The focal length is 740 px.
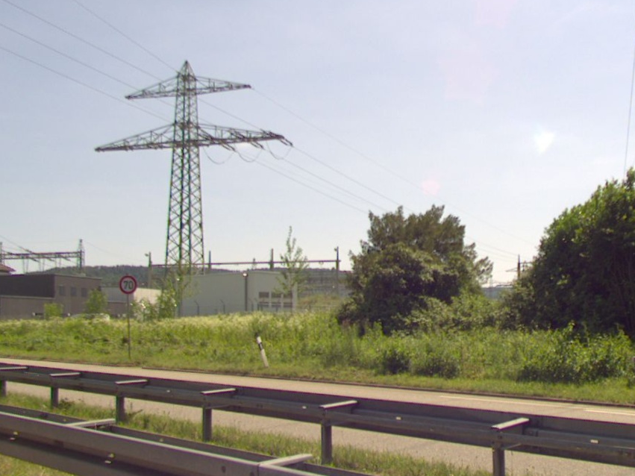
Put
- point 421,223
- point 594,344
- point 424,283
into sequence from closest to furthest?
point 594,344, point 424,283, point 421,223

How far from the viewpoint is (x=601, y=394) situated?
50.3 feet

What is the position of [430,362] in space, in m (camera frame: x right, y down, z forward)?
(3.08, 3.31, 19.93)

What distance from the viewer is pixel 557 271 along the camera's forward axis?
87.2 feet

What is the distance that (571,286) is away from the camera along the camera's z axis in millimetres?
26066

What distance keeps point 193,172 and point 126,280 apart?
4019cm

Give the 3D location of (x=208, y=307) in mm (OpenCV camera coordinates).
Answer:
(-6640, 4223, 46660)

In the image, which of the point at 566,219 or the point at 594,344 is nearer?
the point at 594,344

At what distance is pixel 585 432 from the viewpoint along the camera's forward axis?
411 inches

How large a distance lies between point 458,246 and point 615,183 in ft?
33.9

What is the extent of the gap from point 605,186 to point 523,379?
1245 centimetres

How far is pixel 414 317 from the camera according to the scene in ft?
95.6

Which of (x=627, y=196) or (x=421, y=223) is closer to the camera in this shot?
(x=627, y=196)

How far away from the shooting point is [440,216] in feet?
123

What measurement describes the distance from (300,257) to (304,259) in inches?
13.9

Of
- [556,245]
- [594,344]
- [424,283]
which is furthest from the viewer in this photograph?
[424,283]

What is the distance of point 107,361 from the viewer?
30.1m

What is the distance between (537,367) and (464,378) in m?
2.03

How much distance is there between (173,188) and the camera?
6810 centimetres

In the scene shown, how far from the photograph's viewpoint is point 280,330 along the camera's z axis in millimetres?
32154

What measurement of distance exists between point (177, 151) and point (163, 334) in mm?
35280

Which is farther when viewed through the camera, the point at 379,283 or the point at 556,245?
the point at 379,283

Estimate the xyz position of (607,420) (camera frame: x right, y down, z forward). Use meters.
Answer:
(5.03, 3.06, 12.33)
